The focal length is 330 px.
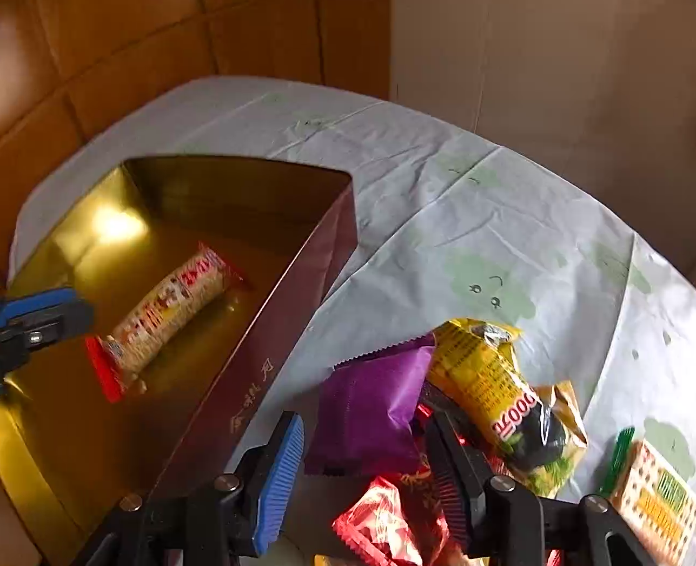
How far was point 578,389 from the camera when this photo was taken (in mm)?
154

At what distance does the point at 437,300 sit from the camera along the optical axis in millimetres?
195

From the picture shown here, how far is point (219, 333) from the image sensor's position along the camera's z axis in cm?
19.6

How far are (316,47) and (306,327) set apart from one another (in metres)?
1.101

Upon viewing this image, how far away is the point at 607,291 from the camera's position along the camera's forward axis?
7.71 inches

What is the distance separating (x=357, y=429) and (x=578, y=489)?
0.129m

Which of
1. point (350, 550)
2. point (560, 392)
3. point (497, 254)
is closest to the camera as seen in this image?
point (350, 550)

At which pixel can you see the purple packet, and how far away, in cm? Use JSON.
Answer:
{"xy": [371, 413], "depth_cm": 12.1}

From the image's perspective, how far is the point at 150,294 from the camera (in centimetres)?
18.6

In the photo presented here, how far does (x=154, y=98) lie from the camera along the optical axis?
25.31 inches

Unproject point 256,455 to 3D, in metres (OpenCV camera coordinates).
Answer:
(-0.028, 0.049, 0.085)

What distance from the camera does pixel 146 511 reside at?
5.6 cm

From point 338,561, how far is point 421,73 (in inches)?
57.69

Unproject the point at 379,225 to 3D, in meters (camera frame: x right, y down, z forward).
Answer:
(0.023, -0.041, 0.238)

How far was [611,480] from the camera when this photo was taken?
111 mm

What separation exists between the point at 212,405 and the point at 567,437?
0.519 ft

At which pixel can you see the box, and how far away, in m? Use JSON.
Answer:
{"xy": [283, 326], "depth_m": 0.162}

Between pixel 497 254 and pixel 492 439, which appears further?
pixel 497 254

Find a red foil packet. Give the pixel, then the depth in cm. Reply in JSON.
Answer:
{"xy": [387, 532], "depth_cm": 9.9}

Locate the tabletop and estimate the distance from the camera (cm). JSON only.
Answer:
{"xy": [479, 223], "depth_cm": 23.6}

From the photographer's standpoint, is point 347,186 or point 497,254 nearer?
point 347,186
